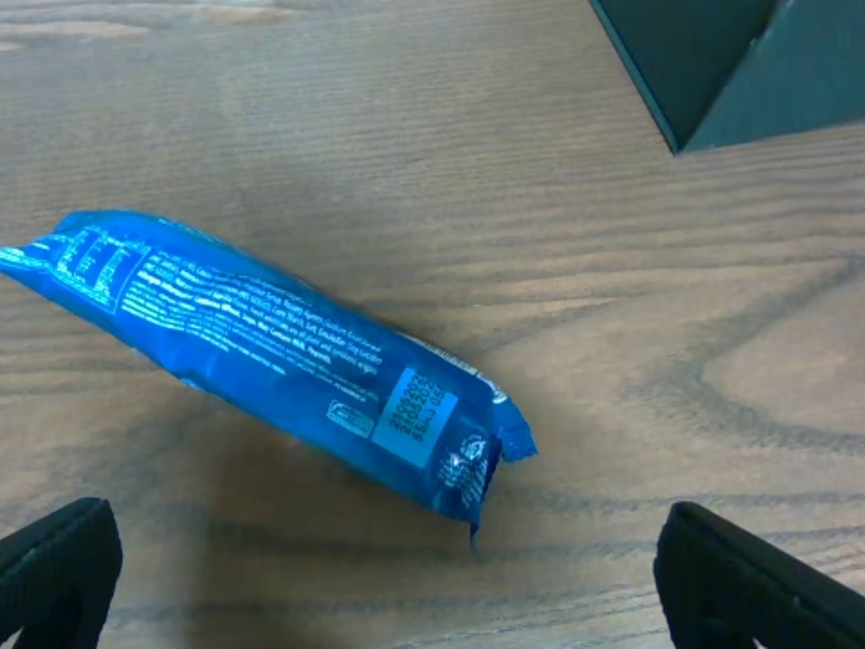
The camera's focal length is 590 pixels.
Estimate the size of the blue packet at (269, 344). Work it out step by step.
Real size ≈ 15.4 cm
Edge pixels: (55, 232), (496, 462)
Size in pixels = √((496 − 55)² + (462 − 232)²) = 497 px
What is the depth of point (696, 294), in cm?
22.3
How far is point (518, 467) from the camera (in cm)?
19.6
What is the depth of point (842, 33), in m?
0.197
